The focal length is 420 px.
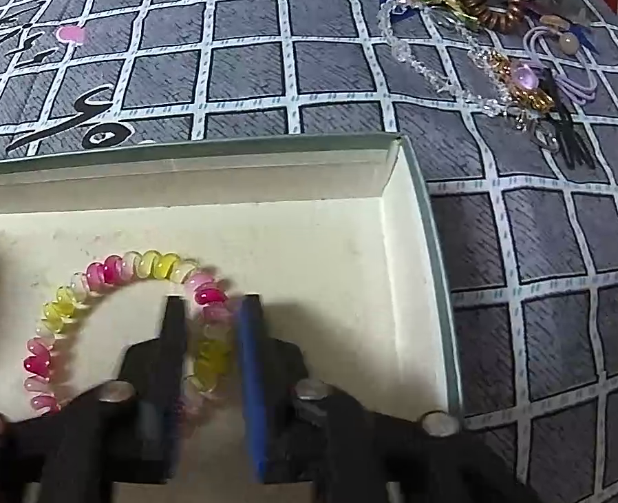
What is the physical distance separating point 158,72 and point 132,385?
0.495 ft

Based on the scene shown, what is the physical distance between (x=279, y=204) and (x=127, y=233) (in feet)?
0.18

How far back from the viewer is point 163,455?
6.6cm

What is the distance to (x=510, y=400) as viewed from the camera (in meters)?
0.13

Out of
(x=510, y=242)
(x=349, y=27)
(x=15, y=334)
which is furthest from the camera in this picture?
(x=349, y=27)

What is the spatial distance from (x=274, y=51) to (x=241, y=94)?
3.2cm

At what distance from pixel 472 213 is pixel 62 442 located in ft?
0.48

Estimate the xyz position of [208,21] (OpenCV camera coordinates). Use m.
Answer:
(-0.048, -0.118, 0.191)

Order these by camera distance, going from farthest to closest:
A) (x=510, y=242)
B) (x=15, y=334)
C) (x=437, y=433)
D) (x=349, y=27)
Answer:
1. (x=349, y=27)
2. (x=510, y=242)
3. (x=15, y=334)
4. (x=437, y=433)

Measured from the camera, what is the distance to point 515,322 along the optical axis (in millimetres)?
137

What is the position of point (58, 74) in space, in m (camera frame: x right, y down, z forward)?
(-0.126, -0.091, 0.176)

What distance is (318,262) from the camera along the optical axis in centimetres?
14.2

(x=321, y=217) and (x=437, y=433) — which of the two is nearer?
(x=437, y=433)

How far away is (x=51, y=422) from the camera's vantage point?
0.217ft

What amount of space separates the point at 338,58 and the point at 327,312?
0.381 ft

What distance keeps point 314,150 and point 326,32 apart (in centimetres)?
10.0

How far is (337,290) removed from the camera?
0.14m

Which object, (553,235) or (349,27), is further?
(349,27)

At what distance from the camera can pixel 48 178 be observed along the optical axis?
0.403 feet

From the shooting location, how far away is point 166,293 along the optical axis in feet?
0.43

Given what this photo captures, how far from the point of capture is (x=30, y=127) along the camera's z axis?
0.530ft

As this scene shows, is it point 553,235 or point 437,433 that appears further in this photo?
point 553,235

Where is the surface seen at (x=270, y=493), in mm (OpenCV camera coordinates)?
(-7, 72, 112)
